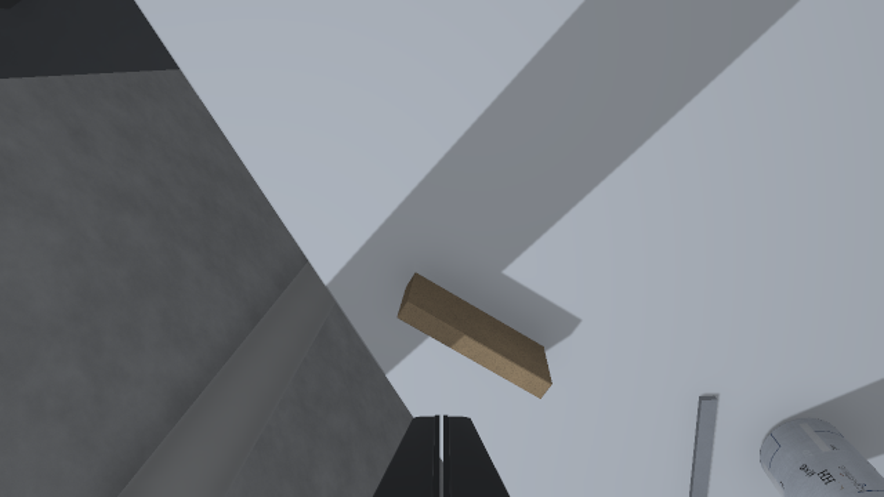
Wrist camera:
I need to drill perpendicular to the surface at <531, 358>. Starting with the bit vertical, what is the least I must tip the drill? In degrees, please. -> 90
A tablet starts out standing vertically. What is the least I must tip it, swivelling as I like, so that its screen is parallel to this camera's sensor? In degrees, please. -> 71
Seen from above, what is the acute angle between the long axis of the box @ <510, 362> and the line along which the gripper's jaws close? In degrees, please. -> 31
